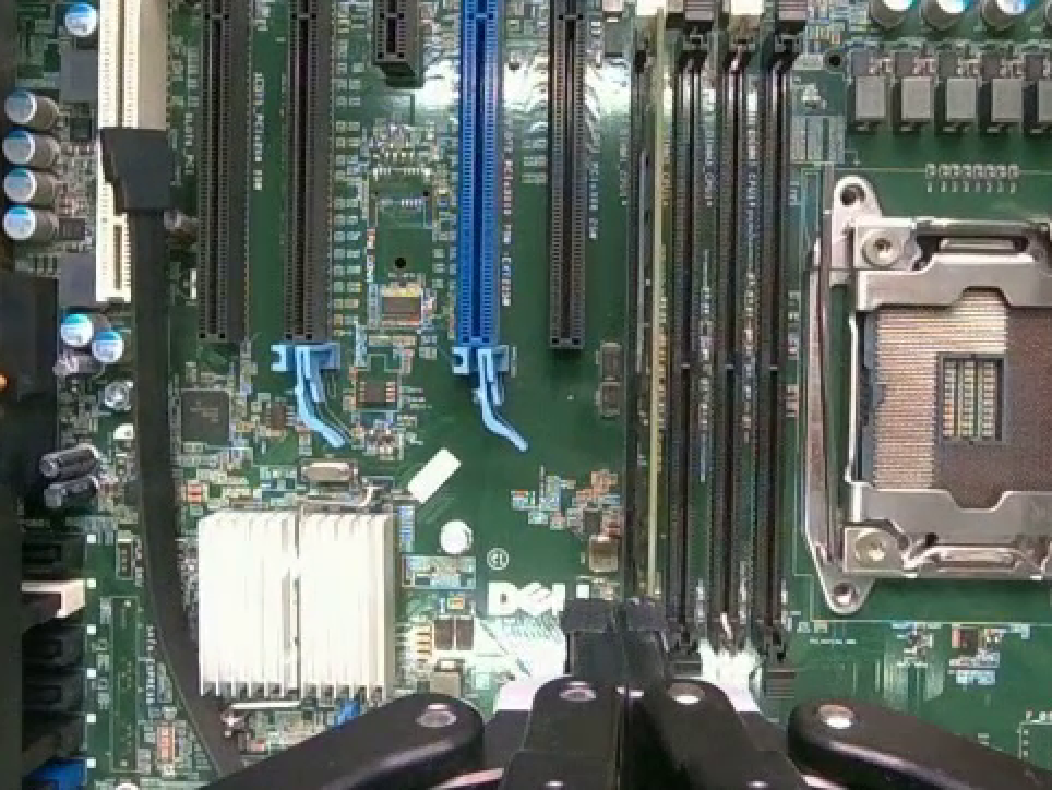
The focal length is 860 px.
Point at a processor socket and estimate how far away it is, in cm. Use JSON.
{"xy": [967, 435], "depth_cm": 20.0}
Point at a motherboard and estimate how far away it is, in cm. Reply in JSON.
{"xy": [662, 173], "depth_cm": 20.1}
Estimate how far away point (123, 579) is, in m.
0.209
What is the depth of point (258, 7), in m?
0.206
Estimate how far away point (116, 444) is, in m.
0.208
